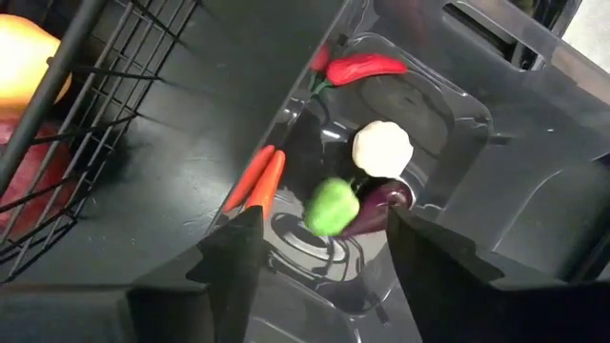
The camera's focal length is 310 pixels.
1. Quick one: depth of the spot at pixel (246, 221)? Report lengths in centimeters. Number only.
9.1
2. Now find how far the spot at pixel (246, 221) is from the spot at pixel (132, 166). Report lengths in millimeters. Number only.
166
